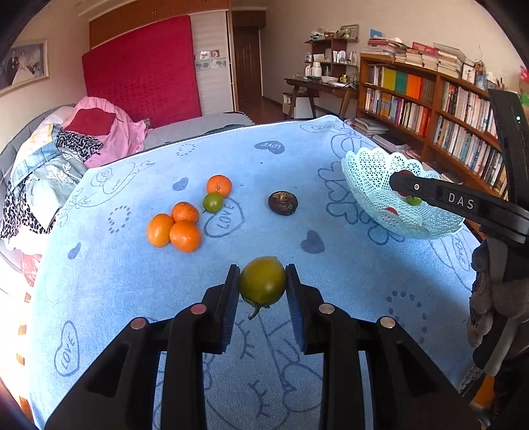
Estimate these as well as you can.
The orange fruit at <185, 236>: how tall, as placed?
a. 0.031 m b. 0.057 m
a. 0.031 m
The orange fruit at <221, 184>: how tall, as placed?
0.031 m.
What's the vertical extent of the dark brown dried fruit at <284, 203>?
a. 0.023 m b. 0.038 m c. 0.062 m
a. 0.023 m
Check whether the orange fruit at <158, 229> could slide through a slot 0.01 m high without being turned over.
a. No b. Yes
a. No
